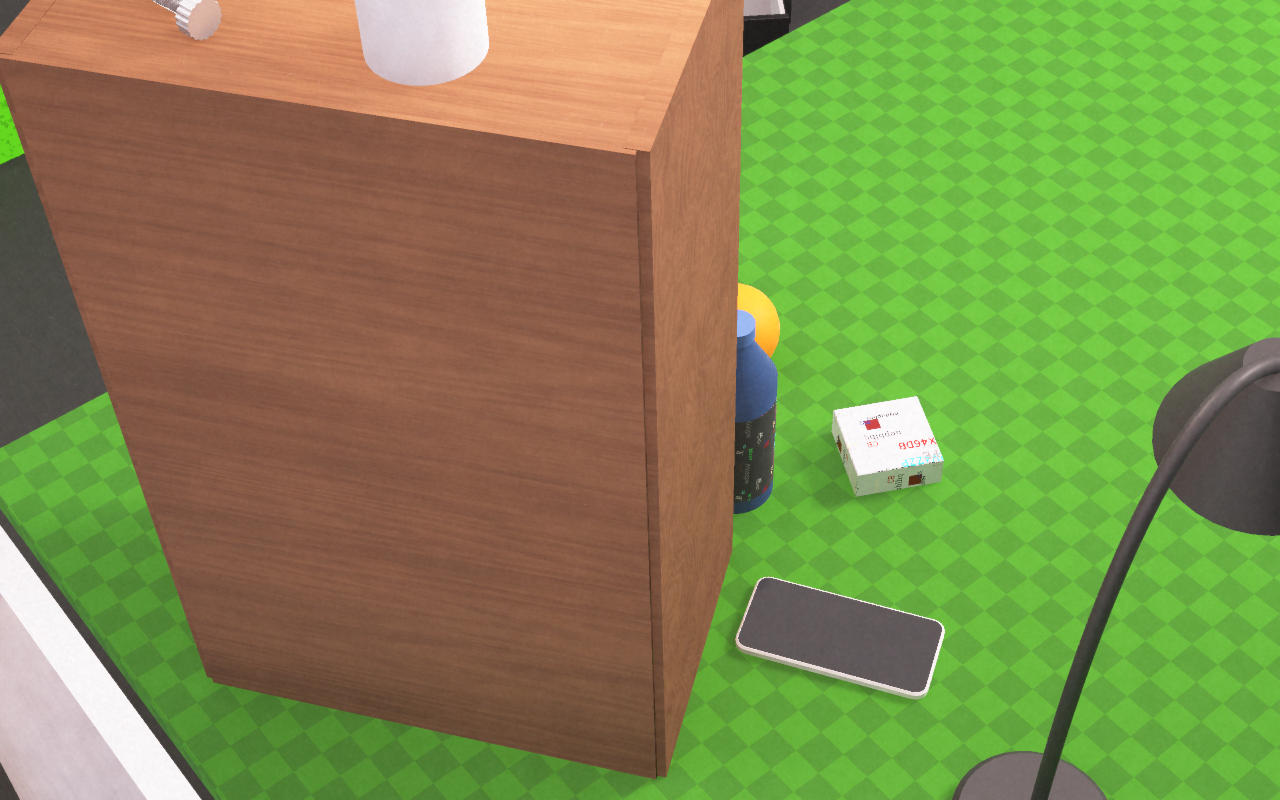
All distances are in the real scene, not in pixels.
how far the spot at pixel column 887, row 671 from the spot at pixel column 306, row 20
0.69m
Quick sanity check: the spot at pixel column 887, row 671 more than 0.7m out from the camera? True or false?
true
Tell me the distance from the viewpoint to the box located at column 887, row 446.
1.55m
Could you check which is nearer to the camera, the spot at pixel column 1117, row 165 or the spot at pixel column 306, row 20?
the spot at pixel column 306, row 20
